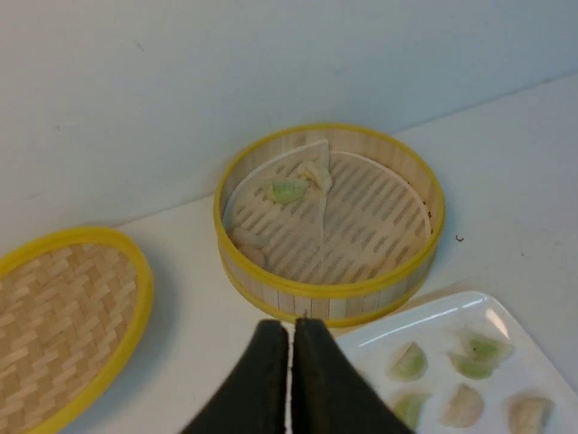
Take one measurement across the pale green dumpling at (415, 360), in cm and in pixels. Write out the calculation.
Real span ~ 3.8 cm
Edges: (401, 380), (423, 350)
Apparent span = sqrt((423 - 401)**2 + (380 - 350)**2) = 37 px
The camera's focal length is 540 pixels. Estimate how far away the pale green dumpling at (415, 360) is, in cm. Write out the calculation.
Depth = focal length * real span / apparent span = 540 * 3.8 / 37 = 55.5 cm
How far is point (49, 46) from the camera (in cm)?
49.3
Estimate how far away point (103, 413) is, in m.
0.531
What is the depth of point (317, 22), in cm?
58.9
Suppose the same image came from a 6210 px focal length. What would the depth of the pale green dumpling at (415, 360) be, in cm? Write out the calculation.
Depth = focal length * real span / apparent span = 6210 * 3.8 / 37 = 637.8 cm
